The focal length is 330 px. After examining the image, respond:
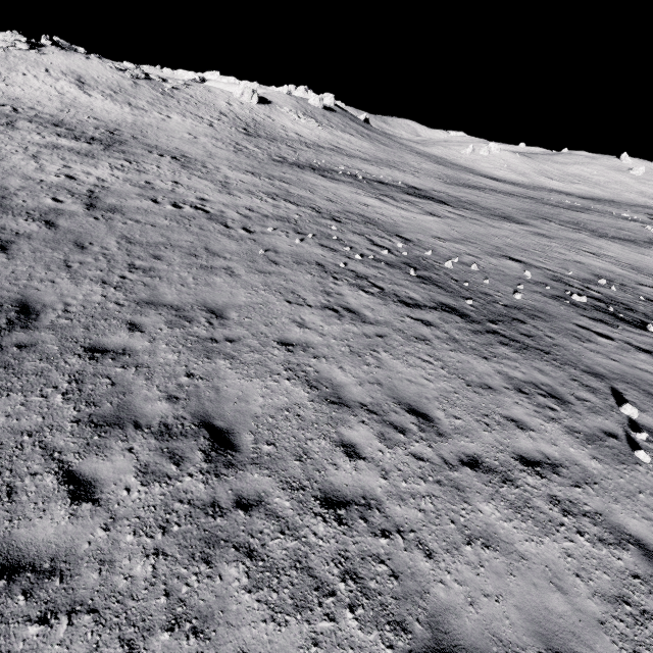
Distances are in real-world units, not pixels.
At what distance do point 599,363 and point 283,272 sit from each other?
10.7 metres

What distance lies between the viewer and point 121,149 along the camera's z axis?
22.8 metres

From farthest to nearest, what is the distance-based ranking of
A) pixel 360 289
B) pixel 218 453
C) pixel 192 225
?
pixel 192 225 → pixel 360 289 → pixel 218 453

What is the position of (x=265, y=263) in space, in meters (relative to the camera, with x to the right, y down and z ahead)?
(-2.26, -2.33, 12.14)

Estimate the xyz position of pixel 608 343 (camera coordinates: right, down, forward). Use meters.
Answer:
(10.07, 0.60, 11.66)

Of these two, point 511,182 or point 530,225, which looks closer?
point 530,225

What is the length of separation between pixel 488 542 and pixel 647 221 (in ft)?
199

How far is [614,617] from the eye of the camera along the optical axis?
448 cm

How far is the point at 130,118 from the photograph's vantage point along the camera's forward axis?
33188mm

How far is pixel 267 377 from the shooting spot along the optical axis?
23.7ft

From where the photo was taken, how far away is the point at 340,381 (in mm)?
7508

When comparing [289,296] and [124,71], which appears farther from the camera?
[124,71]

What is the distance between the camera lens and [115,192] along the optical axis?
15.7 metres

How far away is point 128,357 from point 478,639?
24.6 feet

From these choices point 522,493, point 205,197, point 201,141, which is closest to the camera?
point 522,493

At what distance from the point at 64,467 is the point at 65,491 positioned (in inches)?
15.8

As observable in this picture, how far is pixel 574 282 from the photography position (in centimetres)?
1725

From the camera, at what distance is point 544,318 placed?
1248 centimetres

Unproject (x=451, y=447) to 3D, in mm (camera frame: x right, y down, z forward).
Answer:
(2473, 2393, 6461)

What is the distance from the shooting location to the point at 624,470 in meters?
6.71

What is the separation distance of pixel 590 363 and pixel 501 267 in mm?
8005

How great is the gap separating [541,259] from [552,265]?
863 millimetres

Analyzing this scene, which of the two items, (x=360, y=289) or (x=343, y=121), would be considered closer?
(x=360, y=289)
